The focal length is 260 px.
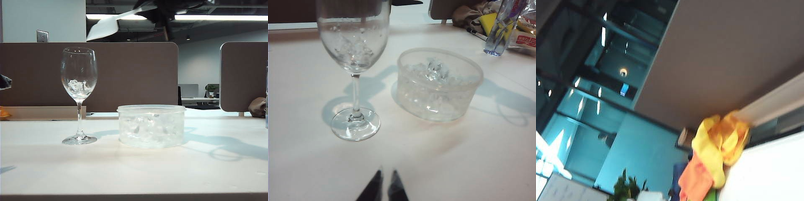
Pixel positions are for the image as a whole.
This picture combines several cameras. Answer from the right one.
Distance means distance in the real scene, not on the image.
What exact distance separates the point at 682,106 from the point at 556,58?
3678mm

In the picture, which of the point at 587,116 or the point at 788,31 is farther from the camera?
the point at 587,116

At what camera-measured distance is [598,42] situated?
5261mm

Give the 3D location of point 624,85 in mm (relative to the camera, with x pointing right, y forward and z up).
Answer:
(-865, 4969, 282)

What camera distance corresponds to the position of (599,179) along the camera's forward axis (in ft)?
9.459

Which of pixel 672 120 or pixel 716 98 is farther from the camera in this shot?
pixel 672 120

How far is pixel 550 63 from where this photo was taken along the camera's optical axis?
3934mm

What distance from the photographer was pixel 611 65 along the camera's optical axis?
5.123 m

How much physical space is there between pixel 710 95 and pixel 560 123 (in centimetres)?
425.8

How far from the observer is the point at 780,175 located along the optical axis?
1.790 ft

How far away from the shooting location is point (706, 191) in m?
0.755

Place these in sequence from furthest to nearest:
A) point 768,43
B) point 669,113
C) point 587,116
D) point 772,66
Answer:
point 587,116, point 669,113, point 772,66, point 768,43

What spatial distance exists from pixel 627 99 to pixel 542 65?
1585 mm

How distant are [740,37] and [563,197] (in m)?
2.306

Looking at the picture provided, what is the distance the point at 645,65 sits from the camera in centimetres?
521.4

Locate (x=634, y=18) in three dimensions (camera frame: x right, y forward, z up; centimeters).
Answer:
(-69.0, 509.2, 158.0)

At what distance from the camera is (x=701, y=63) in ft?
2.172
